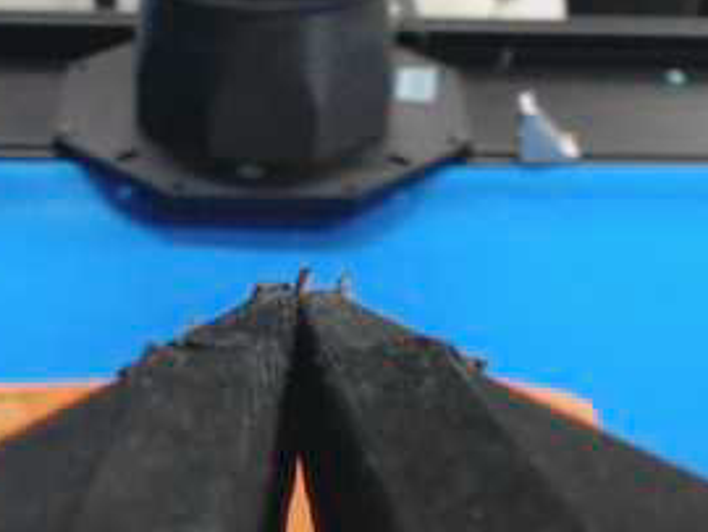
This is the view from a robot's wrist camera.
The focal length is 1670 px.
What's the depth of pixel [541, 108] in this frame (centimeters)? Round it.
approximately 92 cm

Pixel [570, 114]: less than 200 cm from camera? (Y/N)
Y

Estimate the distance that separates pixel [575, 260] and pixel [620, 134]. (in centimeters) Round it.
approximately 14 cm

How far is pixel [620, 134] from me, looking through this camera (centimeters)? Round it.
approximately 90 cm

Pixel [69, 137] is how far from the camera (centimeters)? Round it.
approximately 83 cm

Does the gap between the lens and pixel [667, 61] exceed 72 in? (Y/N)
N

